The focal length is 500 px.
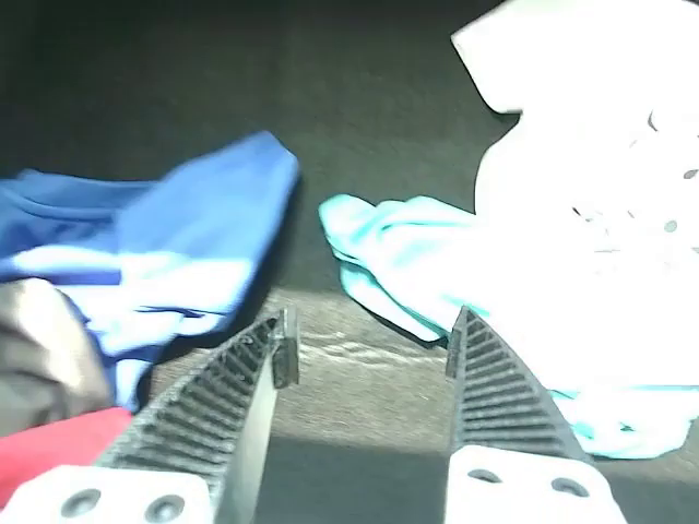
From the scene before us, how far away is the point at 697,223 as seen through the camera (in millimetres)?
273

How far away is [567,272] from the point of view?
27.5 cm

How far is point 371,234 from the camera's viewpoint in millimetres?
284

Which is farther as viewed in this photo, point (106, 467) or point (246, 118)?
point (246, 118)

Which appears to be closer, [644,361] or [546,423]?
[546,423]

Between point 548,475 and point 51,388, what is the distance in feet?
0.903

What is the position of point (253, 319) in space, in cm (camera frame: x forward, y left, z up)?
(28.5, 4.8, -3.7)

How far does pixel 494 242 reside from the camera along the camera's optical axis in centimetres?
27.9

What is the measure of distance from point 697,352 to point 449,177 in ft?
0.534

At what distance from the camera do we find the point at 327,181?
0.292 m

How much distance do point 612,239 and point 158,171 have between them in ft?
0.863

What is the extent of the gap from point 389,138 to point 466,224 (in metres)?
0.068

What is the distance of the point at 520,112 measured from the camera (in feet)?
0.950

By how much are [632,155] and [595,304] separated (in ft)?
0.282

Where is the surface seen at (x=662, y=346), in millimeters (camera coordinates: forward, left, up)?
(269, -175, -49)

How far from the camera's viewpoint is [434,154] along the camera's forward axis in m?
0.290

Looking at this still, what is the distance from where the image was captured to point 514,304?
0.275 metres

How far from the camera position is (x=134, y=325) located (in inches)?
11.05

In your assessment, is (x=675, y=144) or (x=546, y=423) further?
(x=675, y=144)

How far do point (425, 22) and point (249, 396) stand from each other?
271 mm

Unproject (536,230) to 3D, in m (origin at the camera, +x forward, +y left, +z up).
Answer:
(0.278, -0.111, 0.014)
